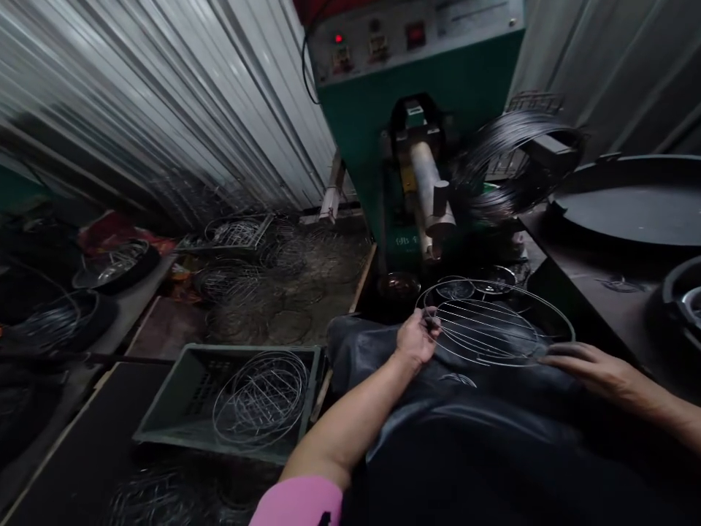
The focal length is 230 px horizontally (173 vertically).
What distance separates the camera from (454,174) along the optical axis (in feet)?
1.655

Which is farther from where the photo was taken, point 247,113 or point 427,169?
point 247,113

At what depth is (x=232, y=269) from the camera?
4.423ft

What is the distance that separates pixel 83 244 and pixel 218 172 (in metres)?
0.878

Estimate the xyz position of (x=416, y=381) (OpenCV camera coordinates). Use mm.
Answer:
(129, 306, 441)

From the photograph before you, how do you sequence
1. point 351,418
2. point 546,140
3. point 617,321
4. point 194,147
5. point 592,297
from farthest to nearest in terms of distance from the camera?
point 194,147
point 592,297
point 617,321
point 546,140
point 351,418

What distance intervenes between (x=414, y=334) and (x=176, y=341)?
4.279 feet

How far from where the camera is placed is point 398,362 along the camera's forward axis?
363 mm

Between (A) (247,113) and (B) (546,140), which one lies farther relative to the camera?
(A) (247,113)

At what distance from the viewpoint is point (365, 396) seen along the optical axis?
0.324 meters

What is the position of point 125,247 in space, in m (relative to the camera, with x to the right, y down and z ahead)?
(-1.298, -0.119, 1.369)

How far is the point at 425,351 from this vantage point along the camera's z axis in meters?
0.381

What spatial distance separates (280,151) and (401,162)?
3.109 ft

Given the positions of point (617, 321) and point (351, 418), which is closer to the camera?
point (351, 418)

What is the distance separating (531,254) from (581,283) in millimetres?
765

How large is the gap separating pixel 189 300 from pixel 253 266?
411 mm

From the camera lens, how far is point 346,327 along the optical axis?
572mm

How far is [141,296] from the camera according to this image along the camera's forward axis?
117.4 centimetres

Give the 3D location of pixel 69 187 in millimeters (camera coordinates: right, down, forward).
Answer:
(-1809, -645, 1547)

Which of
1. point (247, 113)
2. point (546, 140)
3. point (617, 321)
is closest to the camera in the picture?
point (546, 140)

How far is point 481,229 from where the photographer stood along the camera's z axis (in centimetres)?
90.2

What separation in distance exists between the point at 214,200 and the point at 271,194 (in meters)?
0.320

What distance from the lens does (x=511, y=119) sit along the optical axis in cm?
45.7
